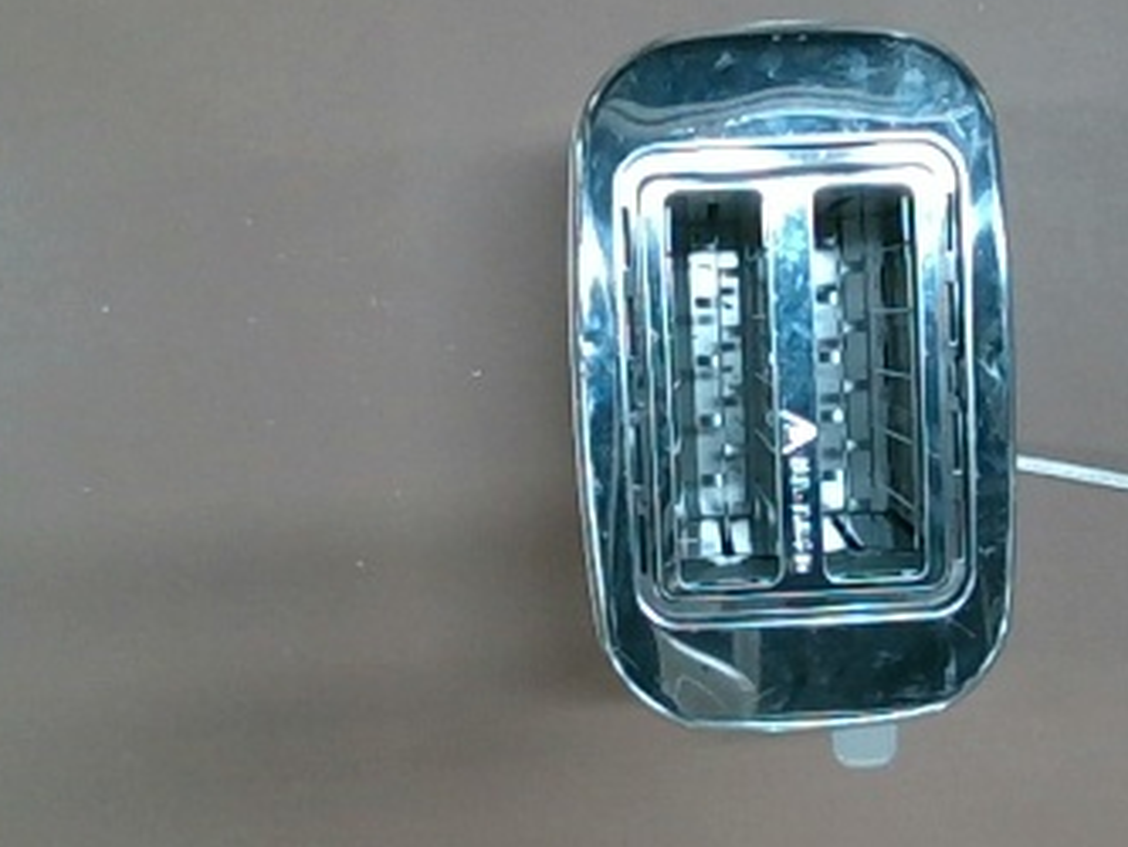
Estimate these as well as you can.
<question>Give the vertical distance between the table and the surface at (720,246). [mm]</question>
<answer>133 mm</answer>
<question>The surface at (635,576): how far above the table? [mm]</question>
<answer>180 mm</answer>
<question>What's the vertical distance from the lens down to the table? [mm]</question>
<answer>639 mm</answer>
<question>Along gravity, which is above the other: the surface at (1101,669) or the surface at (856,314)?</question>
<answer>the surface at (856,314)</answer>
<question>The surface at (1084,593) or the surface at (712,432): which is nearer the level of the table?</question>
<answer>the surface at (1084,593)</answer>
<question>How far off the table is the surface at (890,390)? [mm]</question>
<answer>137 mm</answer>
